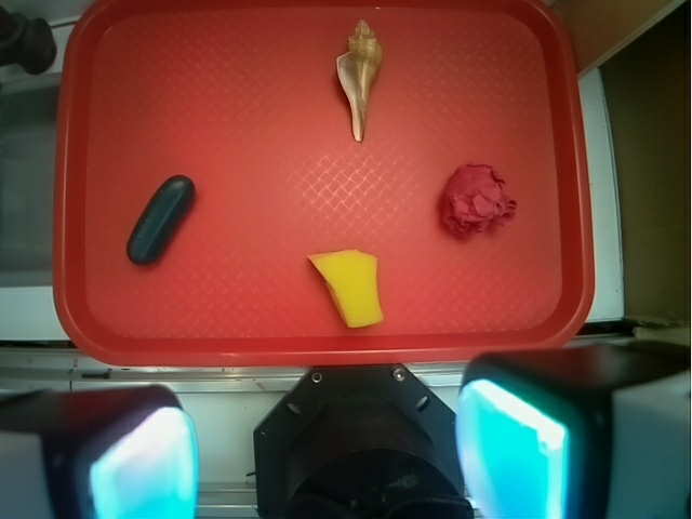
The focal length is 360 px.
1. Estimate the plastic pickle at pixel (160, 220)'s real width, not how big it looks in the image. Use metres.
0.028 m.
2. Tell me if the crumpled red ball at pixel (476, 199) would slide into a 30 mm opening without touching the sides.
No.
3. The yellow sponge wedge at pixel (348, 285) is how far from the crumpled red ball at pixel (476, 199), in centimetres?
10.9 cm.
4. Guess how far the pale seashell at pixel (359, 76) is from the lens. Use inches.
10.8 in.
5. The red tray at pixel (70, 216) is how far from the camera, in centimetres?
26.8 cm.
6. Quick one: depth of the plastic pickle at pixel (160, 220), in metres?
0.260 m.
